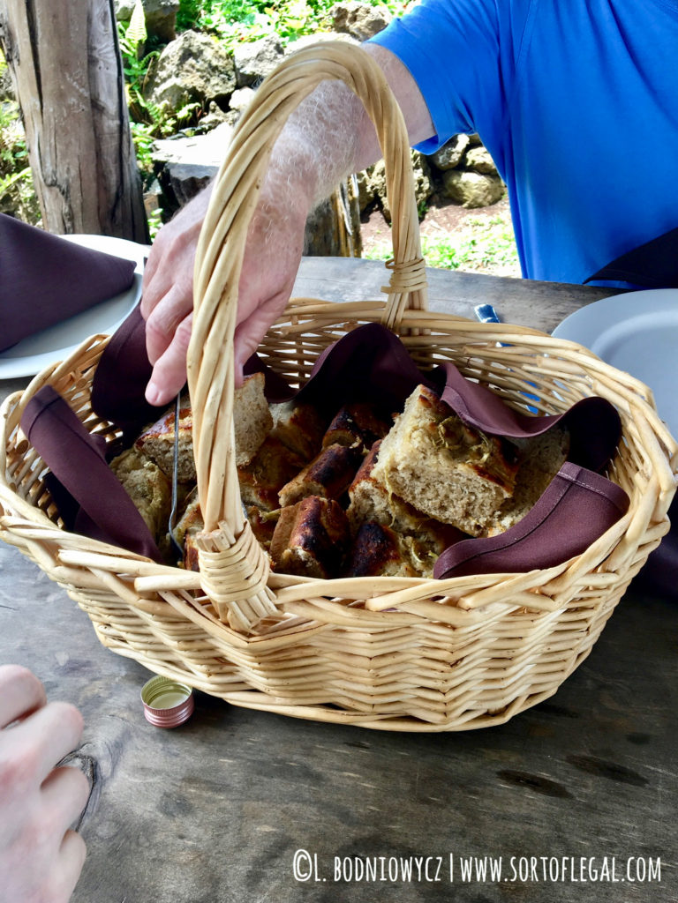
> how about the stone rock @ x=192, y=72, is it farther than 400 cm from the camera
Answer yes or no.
no
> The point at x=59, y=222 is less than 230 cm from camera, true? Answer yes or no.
yes
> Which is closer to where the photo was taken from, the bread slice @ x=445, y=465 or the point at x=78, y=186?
bread slice @ x=445, y=465
